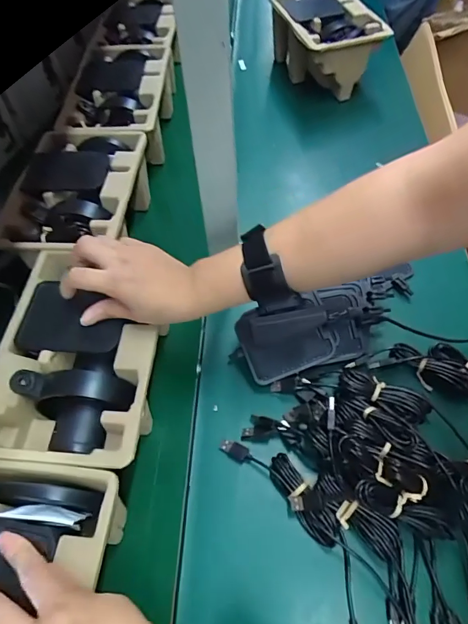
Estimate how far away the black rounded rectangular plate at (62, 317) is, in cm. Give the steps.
Opposite edges: (20, 323), (124, 324)
Actual span: about 10.3 cm
Span in pixels = sqrt((124 - 20)^2 + (324 - 323)^2) = 104 px
Focal length: about 410 px
Distance = focal length * actual span / span in pixels = 410 * 10.3 / 104 = 40.6 cm
